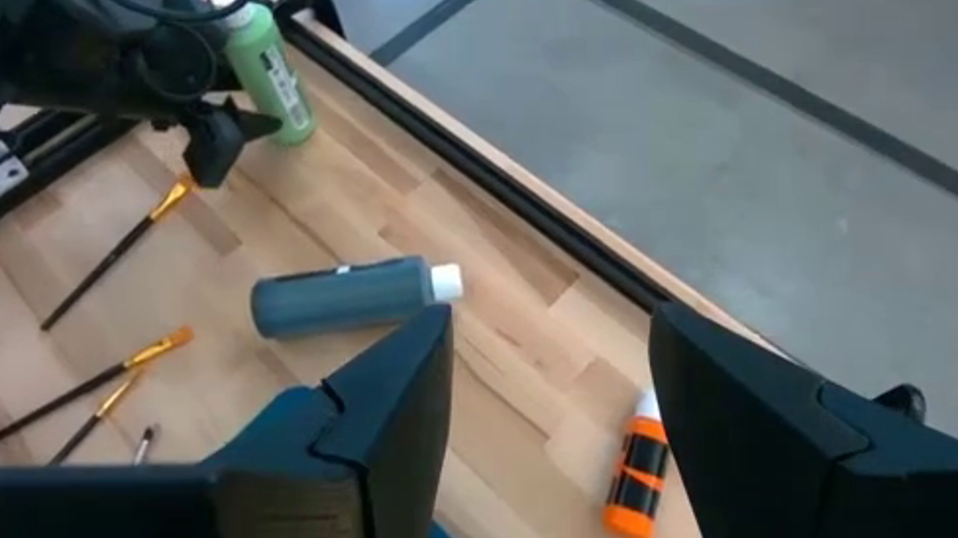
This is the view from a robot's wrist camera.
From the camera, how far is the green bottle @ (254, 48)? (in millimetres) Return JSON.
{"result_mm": 541}
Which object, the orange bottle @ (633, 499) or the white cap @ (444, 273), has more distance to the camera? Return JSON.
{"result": "white cap"}
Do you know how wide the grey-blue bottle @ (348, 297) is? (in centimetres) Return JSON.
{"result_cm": 4.6}
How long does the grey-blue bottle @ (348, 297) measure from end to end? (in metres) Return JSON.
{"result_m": 0.163}
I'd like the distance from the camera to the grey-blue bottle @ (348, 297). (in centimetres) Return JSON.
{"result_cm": 49.3}
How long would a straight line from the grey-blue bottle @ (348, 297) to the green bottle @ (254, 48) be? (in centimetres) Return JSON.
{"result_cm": 23.1}
